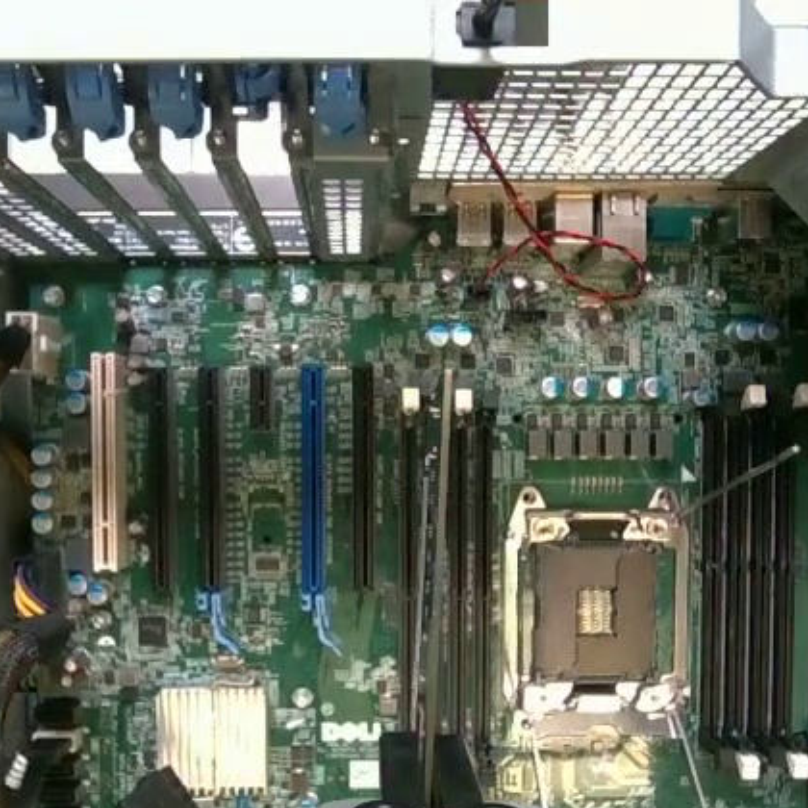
* **lens-to-CPU socket at column 595, row 606 distance (cm):** 31.3
* **the CPU socket at column 595, row 606 grasp width (cm):** 7.8
